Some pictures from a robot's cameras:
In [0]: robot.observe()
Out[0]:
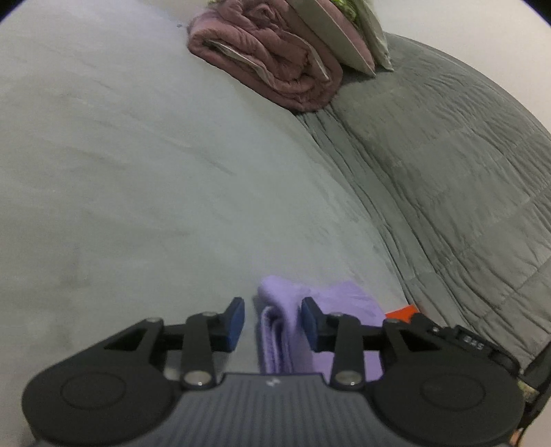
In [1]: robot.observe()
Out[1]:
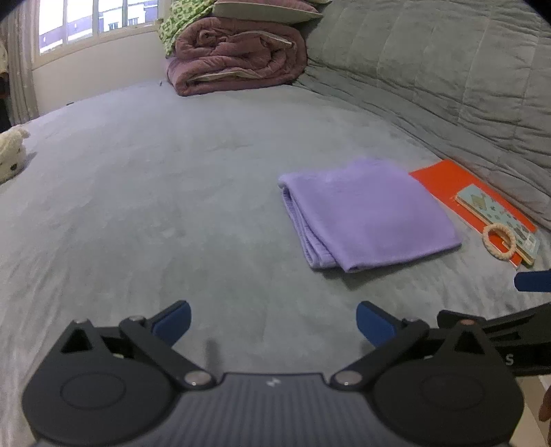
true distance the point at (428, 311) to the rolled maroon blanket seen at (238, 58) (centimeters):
93.1
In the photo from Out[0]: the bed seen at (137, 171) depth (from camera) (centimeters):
16.6
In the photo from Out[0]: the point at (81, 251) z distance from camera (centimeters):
10.4
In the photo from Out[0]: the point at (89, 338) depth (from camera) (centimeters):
8.6
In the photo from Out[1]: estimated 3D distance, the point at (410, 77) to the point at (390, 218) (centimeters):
49.8
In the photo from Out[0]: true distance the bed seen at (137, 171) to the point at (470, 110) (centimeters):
80.7
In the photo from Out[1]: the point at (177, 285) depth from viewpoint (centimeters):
19.6
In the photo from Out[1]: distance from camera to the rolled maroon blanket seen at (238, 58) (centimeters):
73.6
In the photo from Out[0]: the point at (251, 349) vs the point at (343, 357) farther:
point at (251, 349)
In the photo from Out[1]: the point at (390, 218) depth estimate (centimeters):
25.2
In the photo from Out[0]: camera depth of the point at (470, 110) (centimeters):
50.1
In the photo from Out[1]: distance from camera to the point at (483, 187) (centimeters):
34.2
